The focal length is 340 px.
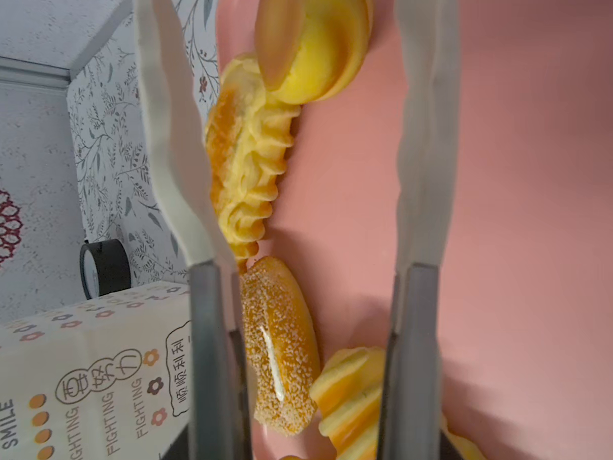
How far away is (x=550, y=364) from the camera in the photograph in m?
0.148

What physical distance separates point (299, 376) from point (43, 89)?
718 millimetres

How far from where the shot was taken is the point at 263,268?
0.775 ft

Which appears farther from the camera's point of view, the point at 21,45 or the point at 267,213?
the point at 21,45

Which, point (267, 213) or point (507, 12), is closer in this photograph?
point (507, 12)

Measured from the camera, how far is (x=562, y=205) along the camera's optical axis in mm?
137

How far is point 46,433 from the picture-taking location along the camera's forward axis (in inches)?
9.44

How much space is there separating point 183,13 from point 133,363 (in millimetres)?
296

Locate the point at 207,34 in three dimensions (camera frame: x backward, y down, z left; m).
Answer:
(-0.296, -0.161, 0.087)

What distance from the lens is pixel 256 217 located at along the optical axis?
0.741ft

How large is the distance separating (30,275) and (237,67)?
629mm

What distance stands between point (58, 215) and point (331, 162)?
2.134 feet

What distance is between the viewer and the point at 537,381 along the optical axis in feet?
0.500

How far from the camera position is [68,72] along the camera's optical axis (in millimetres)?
633

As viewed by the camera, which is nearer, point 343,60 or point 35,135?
point 343,60

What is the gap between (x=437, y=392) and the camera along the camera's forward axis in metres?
0.064

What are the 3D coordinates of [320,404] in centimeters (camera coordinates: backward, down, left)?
(-20.0, 9.4, -0.8)

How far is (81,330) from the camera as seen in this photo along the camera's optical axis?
262 millimetres

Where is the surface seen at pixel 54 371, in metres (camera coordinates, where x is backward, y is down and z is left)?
(-0.245, 0.092, 0.176)

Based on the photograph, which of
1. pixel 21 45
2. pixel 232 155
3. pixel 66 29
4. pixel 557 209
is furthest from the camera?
pixel 21 45

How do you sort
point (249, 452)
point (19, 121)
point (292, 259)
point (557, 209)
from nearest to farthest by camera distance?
point (249, 452) < point (557, 209) < point (292, 259) < point (19, 121)

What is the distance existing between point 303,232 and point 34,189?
62.9 centimetres

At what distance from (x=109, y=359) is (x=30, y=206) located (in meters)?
0.510
